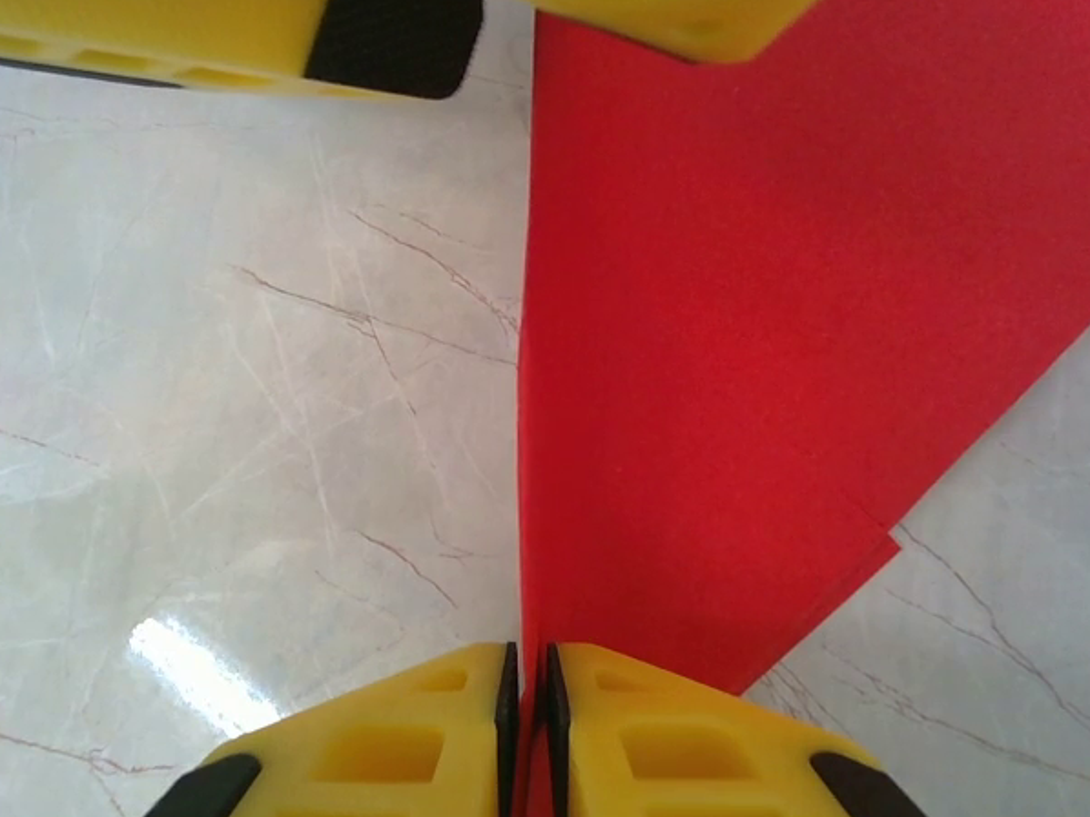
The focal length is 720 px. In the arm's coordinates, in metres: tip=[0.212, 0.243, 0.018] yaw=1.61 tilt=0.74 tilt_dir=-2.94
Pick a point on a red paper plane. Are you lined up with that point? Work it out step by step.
Red paper plane: at (731, 334)
Going straight down, the gripper lands at: (533, 679)
Error right in the image ~ 0.030 m
Error up in the image ~ 0.048 m
Image right, in the arm's axes = (cos(yaw), sin(yaw)) = (cos(1.61), sin(1.61)) = (-0.039, 0.999)
Image up, in the arm's axes = (-sin(yaw), cos(yaw)) = (-0.999, -0.039)
Move = error right * image right + error up * image up = 0.030 * (-0.039, 0.999) + 0.048 * (-0.999, -0.039) = (-0.049, 0.028) m
New position = tip + move = (0.212, 0.243) + (-0.049, 0.028) = (0.163, 0.271) m
Distance to move = sqrt((-0.049)**2 + 0.028**2) = 0.056 m
Lined up (within 0.02 m)? 0.056 >= 0.02, so no
